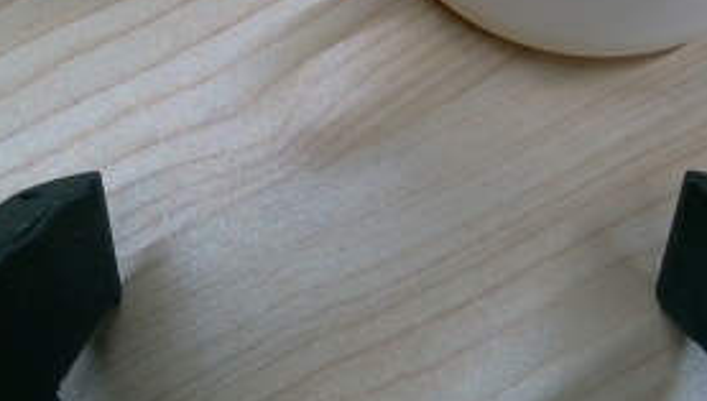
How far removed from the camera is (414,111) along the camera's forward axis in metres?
0.110

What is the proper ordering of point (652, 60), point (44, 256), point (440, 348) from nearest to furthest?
1. point (44, 256)
2. point (440, 348)
3. point (652, 60)

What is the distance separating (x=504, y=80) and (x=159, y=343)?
3.25 inches

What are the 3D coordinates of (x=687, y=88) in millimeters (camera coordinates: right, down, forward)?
(69, -23, 114)

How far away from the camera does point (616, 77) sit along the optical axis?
0.376 ft

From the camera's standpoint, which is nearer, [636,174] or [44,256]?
[44,256]

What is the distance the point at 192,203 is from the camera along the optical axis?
0.334 feet

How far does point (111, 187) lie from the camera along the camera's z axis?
103 mm

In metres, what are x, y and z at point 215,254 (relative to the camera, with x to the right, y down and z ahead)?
(-0.024, 0.010, 0.098)

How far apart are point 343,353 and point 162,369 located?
30 millimetres

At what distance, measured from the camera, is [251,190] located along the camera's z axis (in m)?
0.103

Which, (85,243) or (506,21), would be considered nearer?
(85,243)

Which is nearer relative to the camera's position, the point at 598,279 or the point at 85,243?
the point at 85,243

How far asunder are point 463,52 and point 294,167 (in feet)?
0.142

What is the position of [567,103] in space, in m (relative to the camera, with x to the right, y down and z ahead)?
(0.043, -0.020, 0.112)

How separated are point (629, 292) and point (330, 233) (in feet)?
0.176

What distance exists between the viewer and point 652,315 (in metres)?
0.096

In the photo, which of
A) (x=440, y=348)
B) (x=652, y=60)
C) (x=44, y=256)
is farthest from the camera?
(x=652, y=60)

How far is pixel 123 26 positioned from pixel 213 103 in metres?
0.028

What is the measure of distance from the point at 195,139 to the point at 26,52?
0.042m

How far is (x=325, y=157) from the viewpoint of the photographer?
106mm

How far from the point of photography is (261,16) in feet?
0.387

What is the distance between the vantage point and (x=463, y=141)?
108mm
